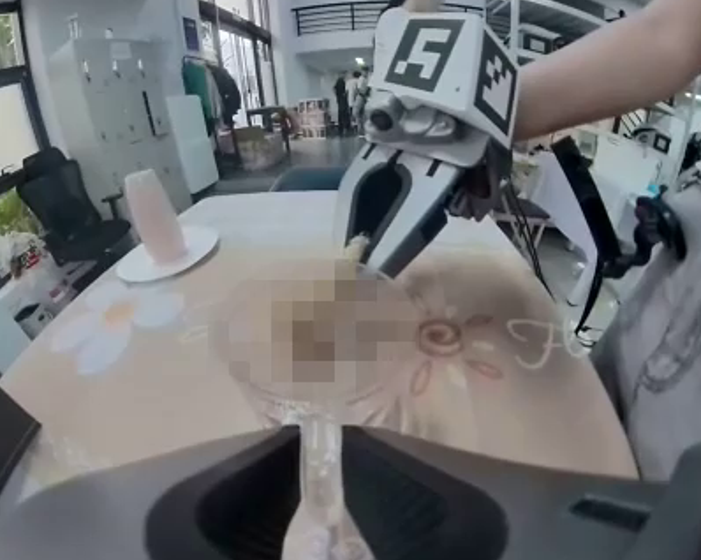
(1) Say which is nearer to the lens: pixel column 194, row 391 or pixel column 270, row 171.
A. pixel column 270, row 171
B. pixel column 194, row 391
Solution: B. pixel column 194, row 391
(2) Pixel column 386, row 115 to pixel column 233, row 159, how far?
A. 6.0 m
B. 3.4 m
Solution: B. 3.4 m
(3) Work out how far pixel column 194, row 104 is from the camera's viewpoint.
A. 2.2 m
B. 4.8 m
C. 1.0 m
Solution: A. 2.2 m
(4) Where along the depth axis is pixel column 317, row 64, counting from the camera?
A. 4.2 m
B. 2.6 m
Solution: A. 4.2 m
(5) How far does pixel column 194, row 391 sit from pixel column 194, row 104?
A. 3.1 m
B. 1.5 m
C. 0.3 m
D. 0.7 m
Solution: A. 3.1 m
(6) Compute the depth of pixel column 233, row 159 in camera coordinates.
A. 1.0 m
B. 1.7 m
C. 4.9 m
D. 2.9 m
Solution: D. 2.9 m
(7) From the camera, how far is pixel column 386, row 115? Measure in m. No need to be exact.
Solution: 0.2 m
